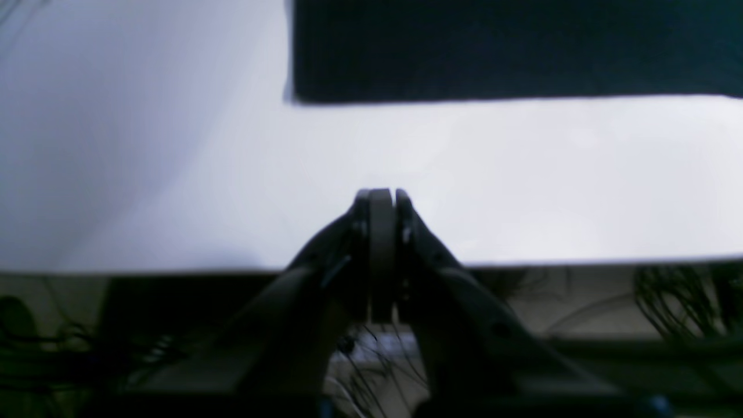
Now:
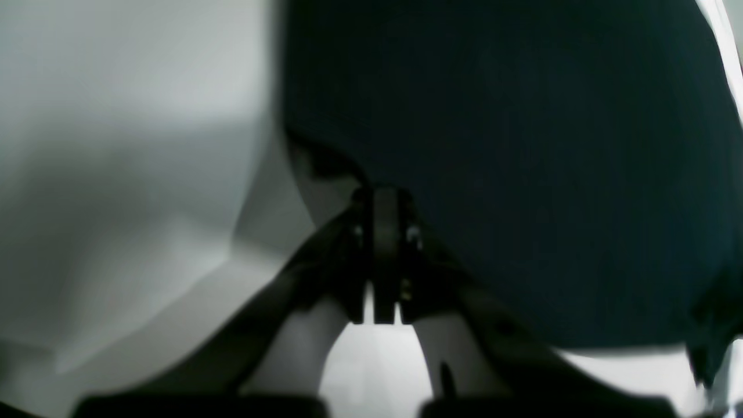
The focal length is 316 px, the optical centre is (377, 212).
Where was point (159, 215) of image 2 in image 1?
[175, 124]
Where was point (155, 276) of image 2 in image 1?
[175, 163]
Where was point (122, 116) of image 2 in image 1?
[148, 70]
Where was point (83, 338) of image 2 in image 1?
[130, 212]
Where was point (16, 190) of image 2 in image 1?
[88, 126]
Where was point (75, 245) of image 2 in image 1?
[123, 152]
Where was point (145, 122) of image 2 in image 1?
[163, 70]
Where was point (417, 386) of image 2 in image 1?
hidden
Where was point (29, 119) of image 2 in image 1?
[95, 85]
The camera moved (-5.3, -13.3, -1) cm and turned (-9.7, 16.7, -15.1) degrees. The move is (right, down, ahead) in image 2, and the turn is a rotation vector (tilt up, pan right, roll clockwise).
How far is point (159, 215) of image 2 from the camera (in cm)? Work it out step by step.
Same point in image 1: (175, 124)
Lens distortion: small
Corrected for the turn = (175, 124) rotated by (9.7, -16.7, 15.1) degrees = (35, -60)
Shift in y = -60 - 215 = -275 px
Pixels from centre = -60 - 212 = -272 px
Depth = (focal length * move down - pixels from centre * move ahead) / shift = (316 * (-13.3) - (-272) * (-1)) / (-275) = (-4202.8 - 272) / (-275) = -4474.8 / (-275) = 16.3 cm
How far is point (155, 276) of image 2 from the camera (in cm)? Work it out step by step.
Same point in image 1: (175, 163)
Lens distortion: small
Corrected for the turn = (175, 163) rotated by (9.7, -16.7, 15.1) degrees = (27, -3)
Shift in y = -3 - 276 = -279 px
Pixels from centre = -3 - 212 = -215 px
Depth = (focal length * move down - pixels from centre * move ahead) / shift = (316 * (-13.3) - (-215) * (-1)) / (-279) = (-4202.8 - 215) / (-279) = -4417.8 / (-279) = 15.8 cm
